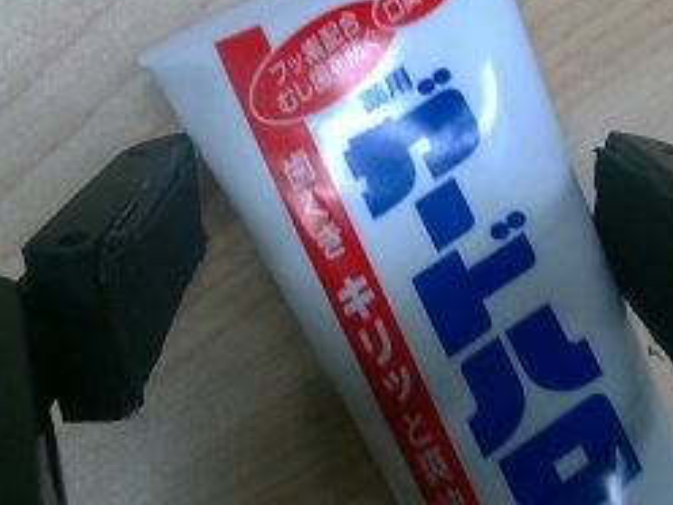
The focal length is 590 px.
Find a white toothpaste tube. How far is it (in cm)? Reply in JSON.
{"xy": [430, 248], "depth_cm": 8.4}
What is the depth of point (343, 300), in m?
0.09
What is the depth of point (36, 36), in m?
0.10
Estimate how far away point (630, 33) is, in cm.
11.2
